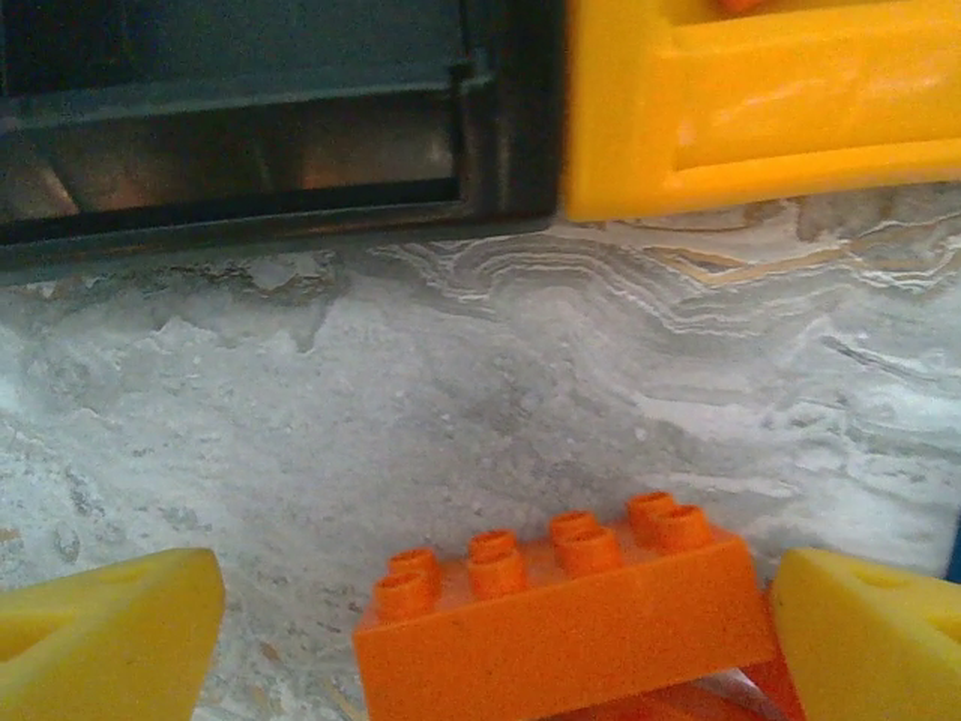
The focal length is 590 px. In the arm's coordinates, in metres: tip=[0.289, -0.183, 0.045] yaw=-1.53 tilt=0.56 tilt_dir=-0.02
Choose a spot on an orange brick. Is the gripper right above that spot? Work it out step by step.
Orange brick: pixel (571, 616)
Where the gripper would land: (496, 583)
Error right in the picture ≈ 0.012 m
Error up in the picture ≈ -0.004 m
Picture right, in the arm's axes = (cos(yaw), sin(yaw)) = (cos(-1.53), sin(-1.53)) = (0.041, -0.999)
Picture up, in the arm's axes = (-sin(yaw), cos(yaw)) = (0.999, 0.041)
Move = error right * picture right + error up * picture up = 0.012 * (0.041, -0.999) + (-0.004) * (0.999, 0.041) = (-0.004, -0.012) m
Goal = tip + move = (0.289, -0.183) + (-0.004, -0.012) = (0.285, -0.195) m
Length of the move = sqrt((-0.004)^2 + (-0.012)^2) = 0.013 m
Lined up (within 0.02 m)? 0.013 < 0.02, so yes
